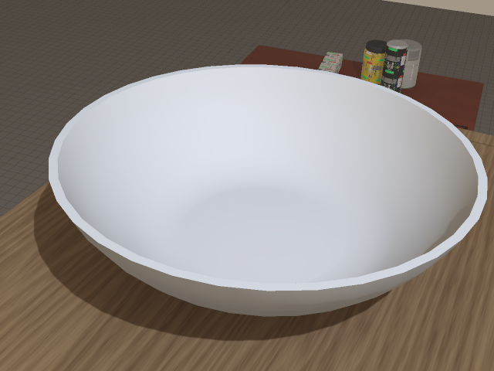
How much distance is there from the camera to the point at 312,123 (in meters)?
0.310

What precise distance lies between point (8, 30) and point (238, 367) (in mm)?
3703

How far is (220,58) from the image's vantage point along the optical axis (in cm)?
341.0

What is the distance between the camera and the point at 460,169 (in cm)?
25.6

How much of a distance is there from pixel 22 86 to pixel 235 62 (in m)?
0.972

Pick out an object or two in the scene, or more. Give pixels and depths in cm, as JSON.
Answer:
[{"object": "bowl", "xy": [267, 186], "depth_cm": 29.9}]

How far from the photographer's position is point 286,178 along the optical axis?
30.4 cm

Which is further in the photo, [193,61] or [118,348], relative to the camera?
[193,61]

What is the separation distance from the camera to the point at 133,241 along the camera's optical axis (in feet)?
0.833

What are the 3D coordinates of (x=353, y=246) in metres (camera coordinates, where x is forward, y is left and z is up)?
(0.266, -0.040, -0.023)

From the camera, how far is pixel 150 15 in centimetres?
387.2

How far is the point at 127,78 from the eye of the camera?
318.2cm

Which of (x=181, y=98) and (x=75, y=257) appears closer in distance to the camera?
(x=75, y=257)

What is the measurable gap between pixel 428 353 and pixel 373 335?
0.059 ft

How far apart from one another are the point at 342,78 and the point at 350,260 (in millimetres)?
87

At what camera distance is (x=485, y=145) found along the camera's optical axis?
0.344 meters

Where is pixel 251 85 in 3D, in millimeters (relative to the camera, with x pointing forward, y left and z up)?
(313, -2, 44)
